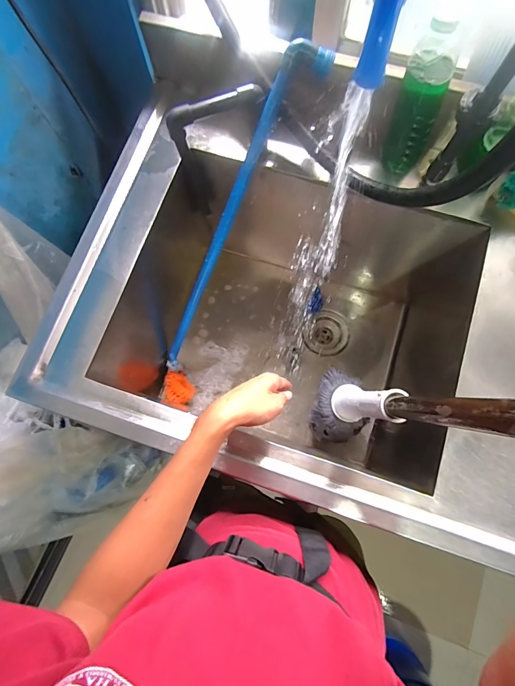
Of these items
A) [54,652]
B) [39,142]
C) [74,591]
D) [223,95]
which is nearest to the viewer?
[54,652]

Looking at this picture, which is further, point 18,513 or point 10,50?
point 18,513

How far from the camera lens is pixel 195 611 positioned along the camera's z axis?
0.947 feet

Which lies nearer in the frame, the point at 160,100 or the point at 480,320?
the point at 480,320

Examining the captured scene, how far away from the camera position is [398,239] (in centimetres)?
88.8

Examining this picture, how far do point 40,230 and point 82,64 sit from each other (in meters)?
0.311

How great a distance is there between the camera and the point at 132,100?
703 millimetres

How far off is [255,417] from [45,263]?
0.500 metres

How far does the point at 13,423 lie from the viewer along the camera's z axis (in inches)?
25.50

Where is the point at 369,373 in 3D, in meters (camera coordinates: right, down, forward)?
(0.266, 0.074, 0.849)

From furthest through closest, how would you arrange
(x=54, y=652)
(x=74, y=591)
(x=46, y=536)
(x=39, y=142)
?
(x=46, y=536)
(x=39, y=142)
(x=74, y=591)
(x=54, y=652)

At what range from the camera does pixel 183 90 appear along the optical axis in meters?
0.633

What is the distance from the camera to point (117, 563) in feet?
1.113

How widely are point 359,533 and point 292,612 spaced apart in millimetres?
1676

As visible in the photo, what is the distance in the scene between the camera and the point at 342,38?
0.598m

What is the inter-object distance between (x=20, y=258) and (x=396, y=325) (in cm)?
79.1

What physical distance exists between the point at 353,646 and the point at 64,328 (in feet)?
1.743

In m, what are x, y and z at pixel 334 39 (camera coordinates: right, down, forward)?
(0.130, -0.512, 0.601)

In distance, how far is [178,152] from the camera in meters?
0.590

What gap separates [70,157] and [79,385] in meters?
0.488

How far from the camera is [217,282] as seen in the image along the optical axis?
2.926 ft

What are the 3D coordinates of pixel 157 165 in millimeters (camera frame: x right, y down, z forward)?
(-169, -302, 606)

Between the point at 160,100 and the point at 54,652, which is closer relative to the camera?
the point at 54,652
